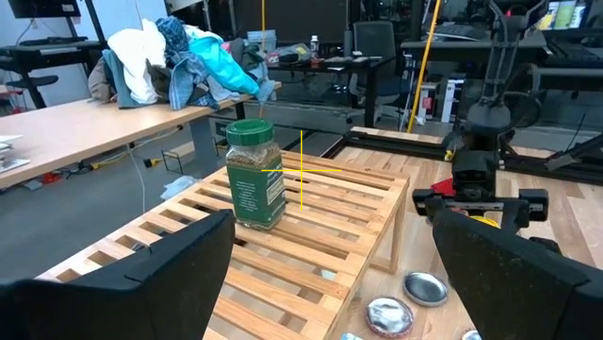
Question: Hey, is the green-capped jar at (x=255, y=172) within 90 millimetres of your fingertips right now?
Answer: no

